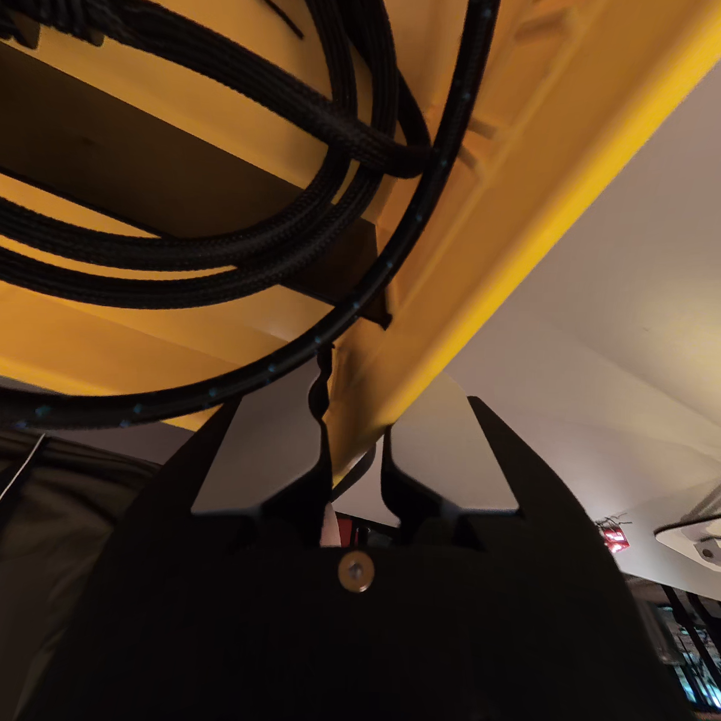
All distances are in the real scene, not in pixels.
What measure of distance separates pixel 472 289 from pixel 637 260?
0.478ft

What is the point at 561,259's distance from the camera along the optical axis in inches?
5.97

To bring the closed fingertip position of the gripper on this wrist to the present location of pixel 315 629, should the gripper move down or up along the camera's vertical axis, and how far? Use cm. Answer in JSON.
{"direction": "down", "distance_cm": 4.6}

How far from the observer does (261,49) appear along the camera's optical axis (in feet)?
0.358

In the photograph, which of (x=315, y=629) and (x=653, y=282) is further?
(x=653, y=282)

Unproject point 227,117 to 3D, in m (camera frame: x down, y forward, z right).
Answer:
(-0.098, 0.122, -0.053)

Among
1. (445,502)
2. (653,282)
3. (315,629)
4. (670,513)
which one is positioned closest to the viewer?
(315,629)

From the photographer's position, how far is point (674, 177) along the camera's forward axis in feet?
0.412

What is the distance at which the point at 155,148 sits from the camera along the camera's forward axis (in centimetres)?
11.0

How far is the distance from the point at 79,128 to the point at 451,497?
6.23 inches

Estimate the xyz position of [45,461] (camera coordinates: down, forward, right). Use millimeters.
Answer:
(121, 362, -377)

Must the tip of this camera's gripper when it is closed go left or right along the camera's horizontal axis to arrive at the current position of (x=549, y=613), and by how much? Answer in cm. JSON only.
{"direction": "right", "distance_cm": 3.0}

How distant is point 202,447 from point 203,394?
19 millimetres

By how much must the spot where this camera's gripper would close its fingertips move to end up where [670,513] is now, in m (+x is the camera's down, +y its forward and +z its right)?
(0.201, 0.238, 0.394)

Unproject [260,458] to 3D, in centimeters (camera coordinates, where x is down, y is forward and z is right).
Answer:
(2.4, 7.4, -2.5)

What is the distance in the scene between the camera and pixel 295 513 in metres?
0.070

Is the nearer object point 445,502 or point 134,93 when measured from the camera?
point 445,502

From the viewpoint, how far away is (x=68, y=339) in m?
0.181

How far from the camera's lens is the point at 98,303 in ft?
0.232

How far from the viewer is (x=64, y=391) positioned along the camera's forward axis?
173 millimetres

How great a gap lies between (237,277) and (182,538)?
2.31 inches

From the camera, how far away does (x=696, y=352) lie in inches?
7.14

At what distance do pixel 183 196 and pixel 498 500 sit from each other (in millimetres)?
126

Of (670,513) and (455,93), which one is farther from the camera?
(670,513)

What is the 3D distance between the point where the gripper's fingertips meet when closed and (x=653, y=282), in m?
0.156

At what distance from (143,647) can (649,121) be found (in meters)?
0.102

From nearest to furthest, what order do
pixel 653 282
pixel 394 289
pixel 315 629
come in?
pixel 315 629, pixel 394 289, pixel 653 282
